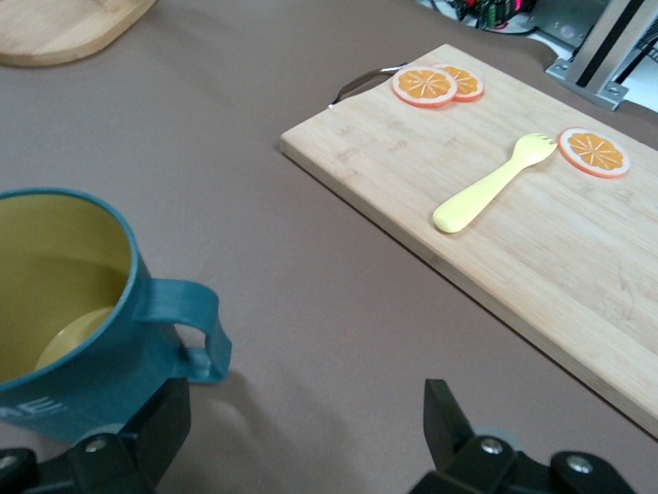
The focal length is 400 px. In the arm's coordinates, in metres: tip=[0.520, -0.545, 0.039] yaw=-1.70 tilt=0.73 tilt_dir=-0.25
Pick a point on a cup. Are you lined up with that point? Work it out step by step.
Cup: pixel (93, 344)
Spot straight below the gripper: (303, 430)
Offset right in the image ≈ -0.070 m
Offset up in the image ≈ 0.005 m
Image right, in the arm's axes = (cos(yaw), sin(yaw)) = (cos(-1.70), sin(-1.70)) = (-0.129, -0.992)
Image up, in the arm's axes = (-sin(yaw), cos(yaw)) = (0.992, -0.129)
Move = offset right × image right + offset up × image up = -0.070 × (-0.129, -0.992) + 0.005 × (0.992, -0.129) = (0.014, 0.069) m
New position = tip + move = (0.520, -0.545) + (0.014, 0.069) = (0.534, -0.476) m
Distance to move = √(0.014² + 0.069²) = 0.070 m
Lined up (within 0.02 m)? 0.070 ≥ 0.02, so no
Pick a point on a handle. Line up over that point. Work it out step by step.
Handle: pixel (175, 301)
Spot straight below the gripper: (303, 430)
Offset right in the image ≈ -0.051 m
Offset up in the image ≈ 0.027 m
Image right, in the arm's axes = (cos(yaw), sin(yaw)) = (cos(-1.70), sin(-1.70)) = (-0.129, -0.992)
Image up, in the arm's axes = (-sin(yaw), cos(yaw)) = (0.992, -0.129)
Move = offset right × image right + offset up × image up = -0.051 × (-0.129, -0.992) + 0.027 × (0.992, -0.129) = (0.033, 0.047) m
New position = tip + move = (0.520, -0.545) + (0.033, 0.047) = (0.553, -0.498) m
Distance to move = √(0.033² + 0.047²) = 0.057 m
Lined up to begin with (within 0.02 m)? 0.057 ≥ 0.02, so no
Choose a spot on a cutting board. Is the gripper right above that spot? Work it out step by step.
Cutting board: pixel (558, 257)
Spot straight below the gripper: (303, 430)
Offset right in the image ≈ 0.168 m
Offset up in the image ≈ 0.105 m
Image right, in the arm's axes = (cos(yaw), sin(yaw)) = (cos(-1.70), sin(-1.70)) = (-0.129, -0.992)
Image up, in the arm's axes = (-sin(yaw), cos(yaw)) = (0.992, -0.129)
Move = offset right × image right + offset up × image up = 0.168 × (-0.129, -0.992) + 0.105 × (0.992, -0.129) = (0.082, -0.180) m
New position = tip + move = (0.520, -0.545) + (0.082, -0.180) = (0.602, -0.725) m
Distance to move = √(0.082² + (-0.180)²) = 0.198 m
Lined up (within 0.02 m)? 0.198 ≥ 0.02, so no
